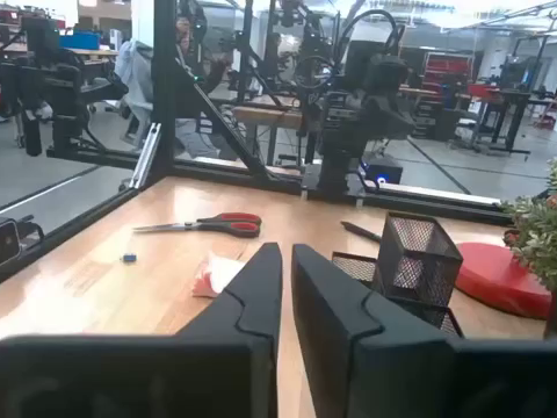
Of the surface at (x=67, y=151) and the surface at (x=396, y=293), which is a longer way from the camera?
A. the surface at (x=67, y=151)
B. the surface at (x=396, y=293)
A
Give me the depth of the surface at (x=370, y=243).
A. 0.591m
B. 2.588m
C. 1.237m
A
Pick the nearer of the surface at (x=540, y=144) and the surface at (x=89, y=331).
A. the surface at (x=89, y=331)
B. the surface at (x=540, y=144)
A
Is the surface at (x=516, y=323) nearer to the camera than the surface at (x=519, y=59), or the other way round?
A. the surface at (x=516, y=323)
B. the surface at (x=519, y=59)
A
